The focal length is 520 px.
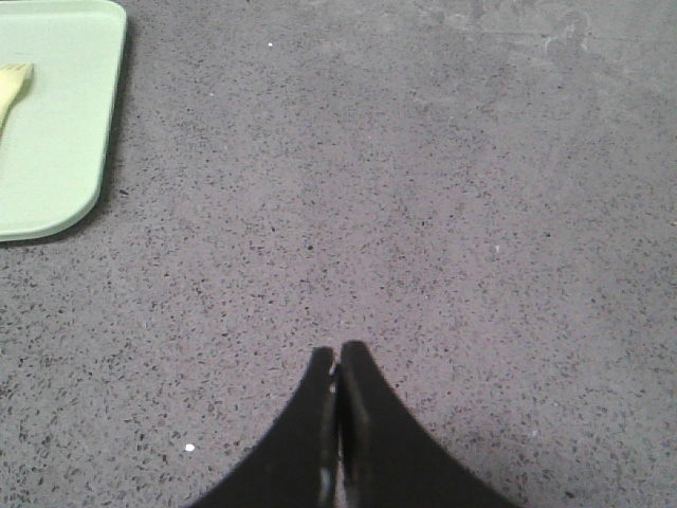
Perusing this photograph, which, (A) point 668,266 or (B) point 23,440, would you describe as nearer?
(B) point 23,440

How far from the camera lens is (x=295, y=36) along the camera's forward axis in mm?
458

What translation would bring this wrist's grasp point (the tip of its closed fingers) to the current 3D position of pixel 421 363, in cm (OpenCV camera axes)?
(4.1, 3.0, 15.0)

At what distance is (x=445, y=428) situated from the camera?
246 millimetres

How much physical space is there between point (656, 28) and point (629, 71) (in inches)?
3.74

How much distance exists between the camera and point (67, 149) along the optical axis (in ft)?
1.148

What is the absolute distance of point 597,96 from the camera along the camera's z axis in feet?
1.387

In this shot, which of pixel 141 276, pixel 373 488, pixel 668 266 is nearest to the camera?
pixel 373 488

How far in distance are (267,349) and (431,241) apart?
0.120m

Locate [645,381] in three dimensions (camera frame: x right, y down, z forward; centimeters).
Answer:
(15.7, 7.1, 26.6)

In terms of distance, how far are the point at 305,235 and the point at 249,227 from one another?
0.114ft

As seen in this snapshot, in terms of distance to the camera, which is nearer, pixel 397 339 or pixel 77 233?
pixel 397 339

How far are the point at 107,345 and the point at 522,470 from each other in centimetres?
20.7

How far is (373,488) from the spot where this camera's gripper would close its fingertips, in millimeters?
52

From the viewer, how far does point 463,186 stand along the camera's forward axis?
34.9cm

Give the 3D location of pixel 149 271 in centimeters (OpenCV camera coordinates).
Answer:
(-10.4, 1.7, 29.4)

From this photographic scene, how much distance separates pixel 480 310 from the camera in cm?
28.8

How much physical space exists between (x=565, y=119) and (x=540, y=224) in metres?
0.119

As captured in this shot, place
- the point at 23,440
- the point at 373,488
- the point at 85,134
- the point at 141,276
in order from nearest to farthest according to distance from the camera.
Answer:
the point at 373,488, the point at 23,440, the point at 141,276, the point at 85,134

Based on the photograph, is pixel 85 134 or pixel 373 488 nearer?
pixel 373 488

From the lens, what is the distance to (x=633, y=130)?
397 mm

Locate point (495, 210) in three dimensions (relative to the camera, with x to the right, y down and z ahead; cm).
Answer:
(10.3, -2.0, 33.7)

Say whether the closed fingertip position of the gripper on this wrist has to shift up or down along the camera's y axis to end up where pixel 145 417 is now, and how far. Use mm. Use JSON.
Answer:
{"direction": "down", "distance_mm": 49}

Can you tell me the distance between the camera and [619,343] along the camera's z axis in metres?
0.279

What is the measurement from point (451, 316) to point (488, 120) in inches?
7.18

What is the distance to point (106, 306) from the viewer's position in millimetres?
278

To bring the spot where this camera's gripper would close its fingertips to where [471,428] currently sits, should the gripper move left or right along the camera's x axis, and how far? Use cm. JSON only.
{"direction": "right", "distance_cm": 6.1}
